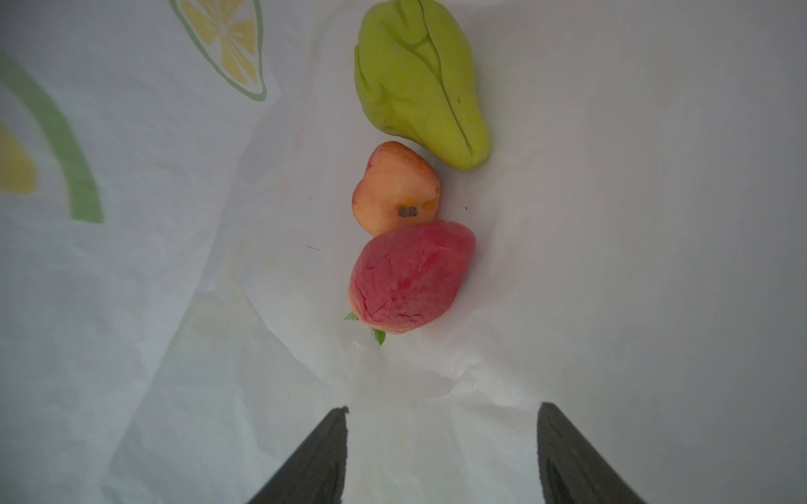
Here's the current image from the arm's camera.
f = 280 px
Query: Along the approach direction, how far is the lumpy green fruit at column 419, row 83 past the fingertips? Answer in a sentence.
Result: In the pointing direction, the distance still to close between the jaws and the lumpy green fruit at column 419, row 83 is 10.2 centimeters.
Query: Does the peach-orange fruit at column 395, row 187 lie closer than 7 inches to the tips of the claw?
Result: yes
